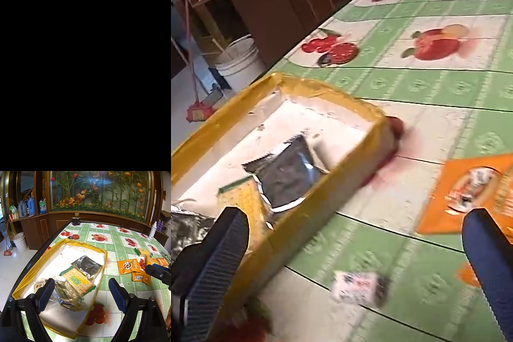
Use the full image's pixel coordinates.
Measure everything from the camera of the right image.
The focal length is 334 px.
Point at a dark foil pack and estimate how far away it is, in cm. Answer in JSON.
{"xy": [285, 175], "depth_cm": 27.3}
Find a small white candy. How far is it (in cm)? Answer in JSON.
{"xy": [359, 289], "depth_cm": 18.8}
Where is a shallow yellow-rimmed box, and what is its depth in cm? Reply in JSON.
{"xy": [324, 91], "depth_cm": 33.7}
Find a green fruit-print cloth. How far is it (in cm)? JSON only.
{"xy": [507, 54], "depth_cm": 33.3}
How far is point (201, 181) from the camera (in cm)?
35.1
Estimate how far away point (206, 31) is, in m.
2.114
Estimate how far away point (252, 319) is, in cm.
20.6
